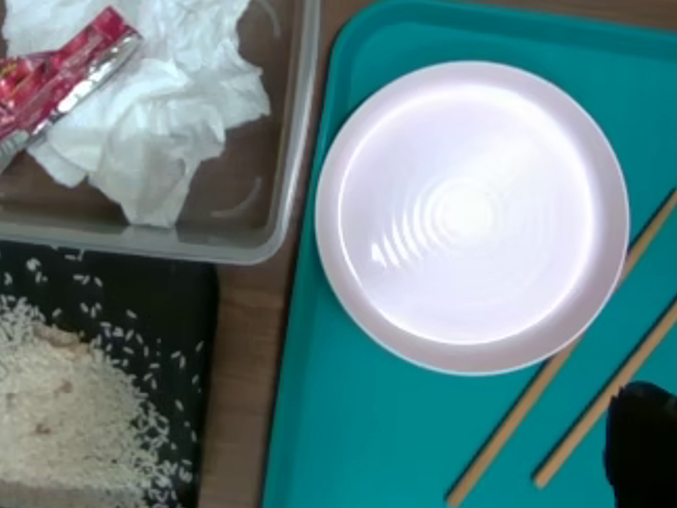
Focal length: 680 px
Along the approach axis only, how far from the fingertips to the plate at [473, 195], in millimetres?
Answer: 303 millimetres
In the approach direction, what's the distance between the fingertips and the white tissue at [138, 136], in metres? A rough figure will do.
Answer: 0.31 metres
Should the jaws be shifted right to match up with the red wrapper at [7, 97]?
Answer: no
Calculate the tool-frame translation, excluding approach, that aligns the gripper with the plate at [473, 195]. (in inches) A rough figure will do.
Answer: right 5 inches / down 5 inches
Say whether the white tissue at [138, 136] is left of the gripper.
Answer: yes
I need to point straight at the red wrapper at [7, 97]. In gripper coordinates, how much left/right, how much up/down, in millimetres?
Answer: left 166 millimetres / down 67 millimetres
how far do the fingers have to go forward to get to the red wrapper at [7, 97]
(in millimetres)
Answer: 310 millimetres
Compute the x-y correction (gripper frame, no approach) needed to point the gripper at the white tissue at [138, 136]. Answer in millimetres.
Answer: left 90 millimetres / down 91 millimetres
